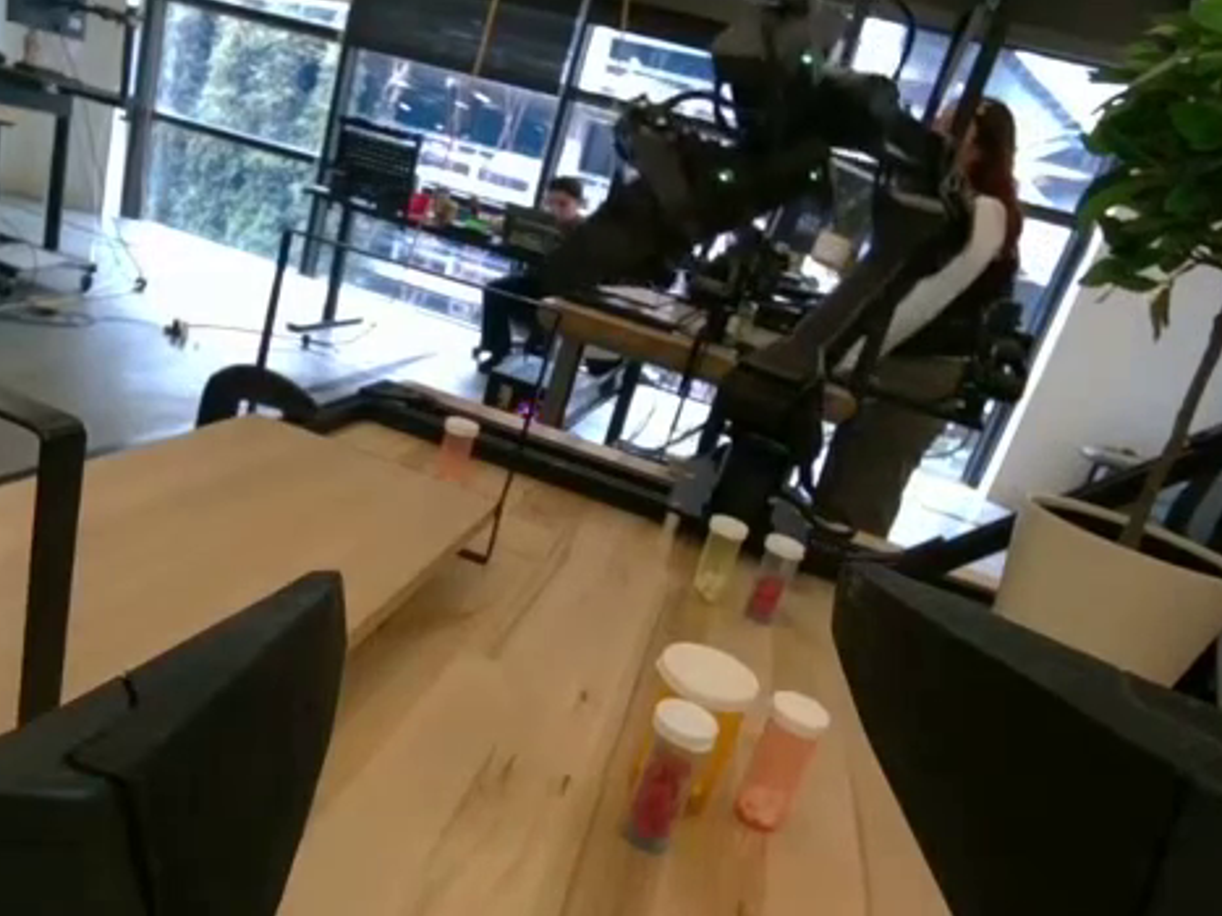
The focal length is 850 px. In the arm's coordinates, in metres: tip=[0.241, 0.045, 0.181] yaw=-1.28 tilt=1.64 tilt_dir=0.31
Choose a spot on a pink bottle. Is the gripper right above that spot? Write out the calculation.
Pink bottle: pixel (796, 726)
Where the gripper would land: below the image
Gap right in the image ≈ 0.159 m
Gap up in the image ≈ 0.234 m
Image right, in the arm's axes = (cos(yaw), sin(yaw)) = (cos(-1.28), sin(-1.28)) = (0.287, -0.958)
Image up, in the arm's axes = (-sin(yaw), cos(yaw)) = (0.958, 0.287)
Move = gap right * image right + gap up * image up = 0.159 * (0.287, -0.958) + 0.234 * (0.958, 0.287) = (0.270, -0.085) m
New position = tip + move = (0.241, 0.045) + (0.270, -0.085) = (0.511, -0.040) m
Distance to move = sqrt(0.270^2 + (-0.085)^2) = 0.283 m
Lined up (within 0.02 m)? 0.283 >= 0.02, so no
